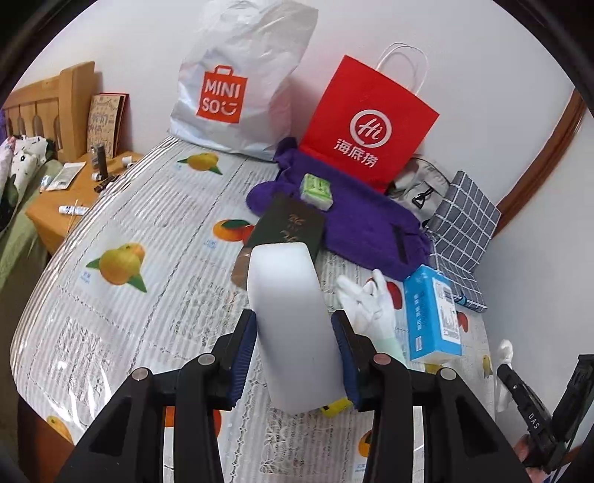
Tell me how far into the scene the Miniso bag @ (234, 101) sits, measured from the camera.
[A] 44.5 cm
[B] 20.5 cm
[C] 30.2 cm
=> C
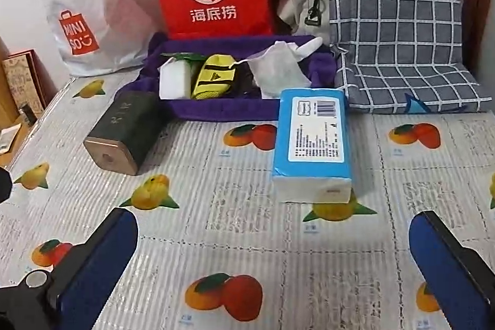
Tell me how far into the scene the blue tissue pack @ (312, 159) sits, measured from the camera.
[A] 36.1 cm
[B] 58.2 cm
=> A
